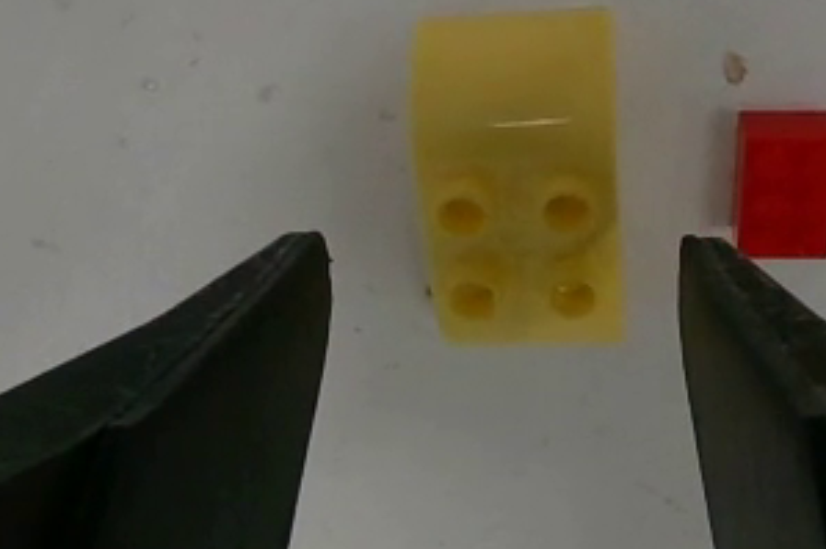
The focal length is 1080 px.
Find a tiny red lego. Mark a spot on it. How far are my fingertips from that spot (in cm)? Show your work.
Where the fingertips would meet: pixel (493, 260), depth ≈ 14.9 cm
Tiny red lego: pixel (788, 147), depth ≈ 17.4 cm
Forward = object depth - fingertip depth = 17.4 - 14.9 = 2.5 cm
Right of the fingertips ≈ 4.7 cm
Down from the fingertips ≈ -1.5 cm
Straight-line distance = √(forward² + right² + down²) = √(2.5² + 4.7² + (-1.5)²) = 5.5 cm
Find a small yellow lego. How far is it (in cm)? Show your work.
Location: (512, 86)
Edges: (510, 15), (523, 340)
Apparent span = √((523 - 510)² + (340 - 15)²) = 325 px
Physical span ≈ 5.3 cm
Distance = focal length · physical span / apparent span = 1080 · 5.3 / 325 = 17.6 cm
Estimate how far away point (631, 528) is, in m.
0.23
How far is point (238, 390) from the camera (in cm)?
10.9
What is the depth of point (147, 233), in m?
0.20
